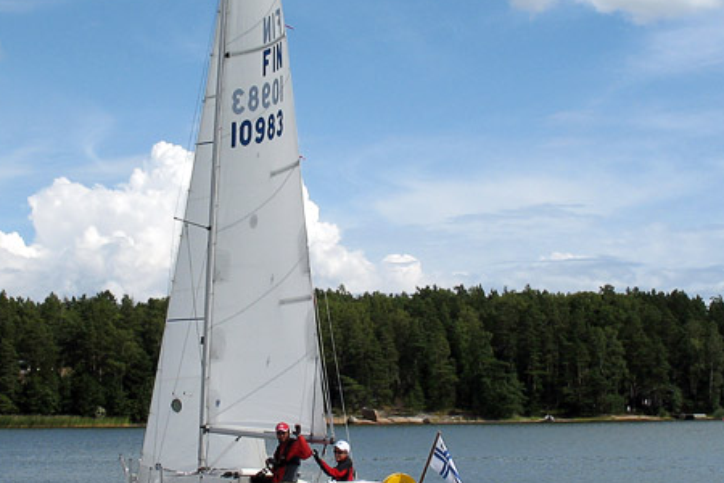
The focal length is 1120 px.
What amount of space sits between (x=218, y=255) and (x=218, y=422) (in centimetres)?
350

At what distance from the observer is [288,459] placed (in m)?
21.3

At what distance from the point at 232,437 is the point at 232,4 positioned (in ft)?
30.2

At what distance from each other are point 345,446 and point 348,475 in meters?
0.57

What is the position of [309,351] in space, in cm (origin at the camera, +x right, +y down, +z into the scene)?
(-109, 225, 2286)

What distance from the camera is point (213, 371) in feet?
76.2

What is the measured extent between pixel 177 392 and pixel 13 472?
124ft

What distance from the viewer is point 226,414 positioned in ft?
75.9

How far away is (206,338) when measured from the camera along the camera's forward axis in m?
23.3

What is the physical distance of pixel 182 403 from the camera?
2408 cm

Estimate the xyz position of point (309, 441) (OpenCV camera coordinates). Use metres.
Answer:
(-1.07, 4.02, 22.48)

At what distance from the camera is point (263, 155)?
75.3ft

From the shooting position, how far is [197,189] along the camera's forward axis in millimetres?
24407

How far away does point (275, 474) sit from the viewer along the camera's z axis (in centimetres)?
2128

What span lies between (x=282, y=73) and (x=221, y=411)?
713 centimetres

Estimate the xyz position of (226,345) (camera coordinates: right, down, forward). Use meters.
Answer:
(-2.85, 2.16, 23.14)

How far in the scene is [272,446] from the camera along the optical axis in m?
34.1

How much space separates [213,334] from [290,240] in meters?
2.57
